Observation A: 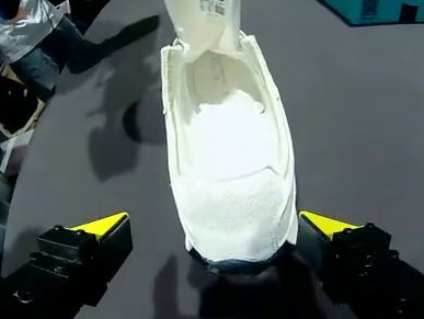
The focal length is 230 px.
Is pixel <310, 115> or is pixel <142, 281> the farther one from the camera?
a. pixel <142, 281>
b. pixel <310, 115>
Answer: b
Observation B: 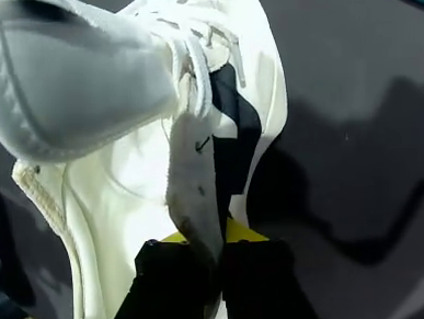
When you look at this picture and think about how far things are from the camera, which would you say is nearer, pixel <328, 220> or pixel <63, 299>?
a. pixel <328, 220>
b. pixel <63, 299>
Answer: a
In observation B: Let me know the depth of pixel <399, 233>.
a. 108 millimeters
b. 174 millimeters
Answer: b
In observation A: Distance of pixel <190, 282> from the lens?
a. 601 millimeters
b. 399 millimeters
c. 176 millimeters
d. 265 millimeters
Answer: c
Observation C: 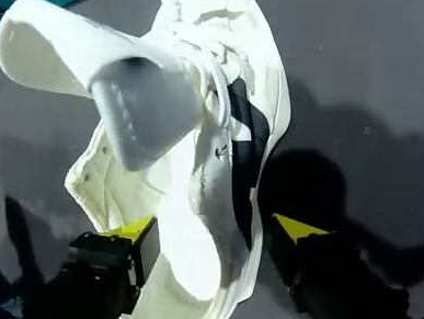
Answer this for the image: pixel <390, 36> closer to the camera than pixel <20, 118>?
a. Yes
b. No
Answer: a
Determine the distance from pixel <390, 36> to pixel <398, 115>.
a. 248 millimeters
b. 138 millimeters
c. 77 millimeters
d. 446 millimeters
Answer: c
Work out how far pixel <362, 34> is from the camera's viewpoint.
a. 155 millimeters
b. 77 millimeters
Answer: a
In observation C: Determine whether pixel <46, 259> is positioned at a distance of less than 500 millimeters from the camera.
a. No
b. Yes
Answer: b
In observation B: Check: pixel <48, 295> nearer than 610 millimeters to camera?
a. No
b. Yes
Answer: b
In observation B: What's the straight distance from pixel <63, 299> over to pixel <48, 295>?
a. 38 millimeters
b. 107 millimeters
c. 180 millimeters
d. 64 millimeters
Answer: a
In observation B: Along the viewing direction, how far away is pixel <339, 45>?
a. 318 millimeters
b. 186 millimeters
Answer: b
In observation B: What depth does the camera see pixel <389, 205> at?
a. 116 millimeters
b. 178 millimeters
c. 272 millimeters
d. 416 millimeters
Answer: b
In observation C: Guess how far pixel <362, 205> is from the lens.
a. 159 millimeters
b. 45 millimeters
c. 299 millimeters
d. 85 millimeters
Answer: a
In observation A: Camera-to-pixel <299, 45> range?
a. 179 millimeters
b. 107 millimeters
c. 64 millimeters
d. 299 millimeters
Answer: d
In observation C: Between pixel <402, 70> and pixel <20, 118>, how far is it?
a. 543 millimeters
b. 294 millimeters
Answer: a
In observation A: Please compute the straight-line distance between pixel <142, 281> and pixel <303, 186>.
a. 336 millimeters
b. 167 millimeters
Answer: b
